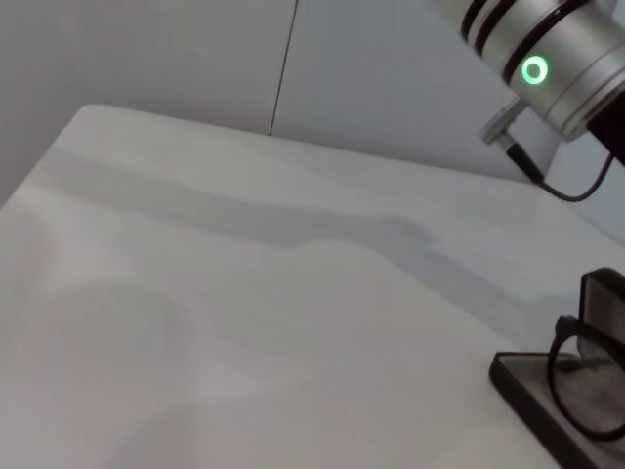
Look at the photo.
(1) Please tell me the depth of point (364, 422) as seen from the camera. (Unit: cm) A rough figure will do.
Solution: 32 centimetres
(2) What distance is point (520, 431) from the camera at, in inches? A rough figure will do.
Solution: 14 inches
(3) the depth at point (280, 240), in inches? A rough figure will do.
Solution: 19 inches
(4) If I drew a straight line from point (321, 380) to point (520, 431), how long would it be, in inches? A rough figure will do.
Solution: 5 inches
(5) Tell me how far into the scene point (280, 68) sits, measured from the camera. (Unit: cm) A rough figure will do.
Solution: 68 centimetres
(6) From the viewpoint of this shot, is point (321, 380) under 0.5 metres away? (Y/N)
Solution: Y
